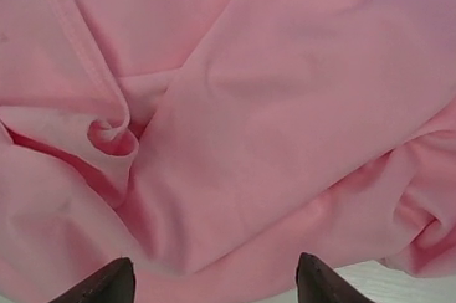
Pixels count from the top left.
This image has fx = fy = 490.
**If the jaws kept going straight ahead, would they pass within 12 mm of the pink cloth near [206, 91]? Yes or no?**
no

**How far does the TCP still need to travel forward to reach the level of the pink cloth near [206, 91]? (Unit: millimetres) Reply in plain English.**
Roughly 121 mm ahead of the tips.

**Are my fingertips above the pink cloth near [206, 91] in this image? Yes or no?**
No.

